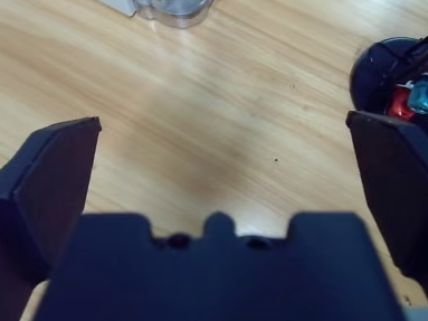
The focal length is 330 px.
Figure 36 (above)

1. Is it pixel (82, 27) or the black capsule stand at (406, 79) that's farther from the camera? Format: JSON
{"estimate": "pixel (82, 27)"}
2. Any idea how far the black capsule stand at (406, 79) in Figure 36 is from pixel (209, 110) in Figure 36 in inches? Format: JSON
{"estimate_in": 7.2}
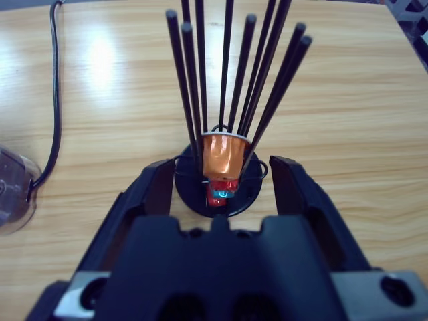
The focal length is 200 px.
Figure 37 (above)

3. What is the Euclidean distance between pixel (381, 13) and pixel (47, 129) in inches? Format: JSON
{"estimate_in": 25.5}
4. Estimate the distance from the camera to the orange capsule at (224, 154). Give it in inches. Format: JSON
{"estimate_in": 4.6}
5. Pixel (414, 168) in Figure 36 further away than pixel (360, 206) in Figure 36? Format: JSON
{"estimate": false}
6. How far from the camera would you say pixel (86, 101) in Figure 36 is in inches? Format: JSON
{"estimate_in": 12.8}
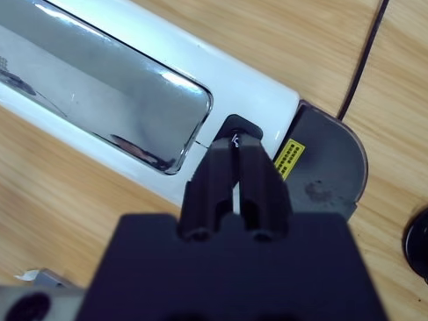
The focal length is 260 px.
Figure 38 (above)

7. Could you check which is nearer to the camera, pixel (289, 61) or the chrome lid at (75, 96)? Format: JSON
{"estimate": "chrome lid at (75, 96)"}
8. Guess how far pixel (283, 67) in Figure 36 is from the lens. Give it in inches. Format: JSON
{"estimate_in": 13.1}
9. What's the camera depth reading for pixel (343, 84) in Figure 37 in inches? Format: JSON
{"estimate_in": 12.6}
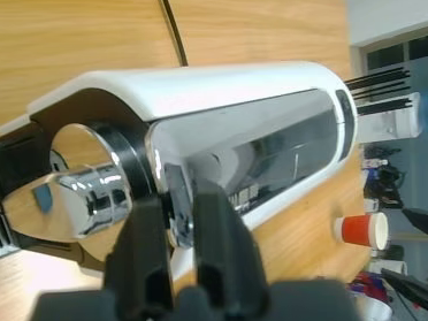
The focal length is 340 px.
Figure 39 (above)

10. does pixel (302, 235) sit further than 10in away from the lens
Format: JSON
{"estimate": true}
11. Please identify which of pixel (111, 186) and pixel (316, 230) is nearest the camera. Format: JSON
{"estimate": "pixel (111, 186)"}
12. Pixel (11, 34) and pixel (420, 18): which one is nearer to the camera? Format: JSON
{"estimate": "pixel (11, 34)"}
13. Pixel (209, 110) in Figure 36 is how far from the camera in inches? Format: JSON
{"estimate_in": 12.8}
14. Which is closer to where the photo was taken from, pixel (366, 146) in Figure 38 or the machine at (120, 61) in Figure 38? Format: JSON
{"estimate": "machine at (120, 61) in Figure 38"}
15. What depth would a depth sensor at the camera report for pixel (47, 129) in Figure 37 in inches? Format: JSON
{"estimate_in": 10.3}
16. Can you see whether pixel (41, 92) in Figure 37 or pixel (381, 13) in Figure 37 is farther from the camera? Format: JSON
{"estimate": "pixel (381, 13) in Figure 37"}
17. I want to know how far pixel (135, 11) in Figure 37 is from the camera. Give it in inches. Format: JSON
{"estimate_in": 13.8}
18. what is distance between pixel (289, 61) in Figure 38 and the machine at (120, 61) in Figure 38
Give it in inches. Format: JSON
{"estimate_in": 9.9}
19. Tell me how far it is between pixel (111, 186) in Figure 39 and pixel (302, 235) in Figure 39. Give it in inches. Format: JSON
{"estimate_in": 24.2}
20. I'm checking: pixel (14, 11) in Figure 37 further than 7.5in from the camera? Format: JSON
{"estimate": true}
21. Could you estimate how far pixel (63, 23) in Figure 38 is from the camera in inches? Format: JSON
{"estimate_in": 5.4}
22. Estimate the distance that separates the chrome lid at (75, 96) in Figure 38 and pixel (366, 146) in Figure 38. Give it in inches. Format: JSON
{"estimate_in": 12.9}
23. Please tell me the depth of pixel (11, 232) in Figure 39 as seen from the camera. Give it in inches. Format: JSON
{"estimate_in": 9.7}
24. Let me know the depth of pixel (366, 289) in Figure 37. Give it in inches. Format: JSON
{"estimate_in": 1.8}
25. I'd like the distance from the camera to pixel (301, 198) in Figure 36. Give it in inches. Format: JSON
{"estimate_in": 12.5}
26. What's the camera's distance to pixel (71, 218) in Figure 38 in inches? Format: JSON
{"estimate_in": 15.9}
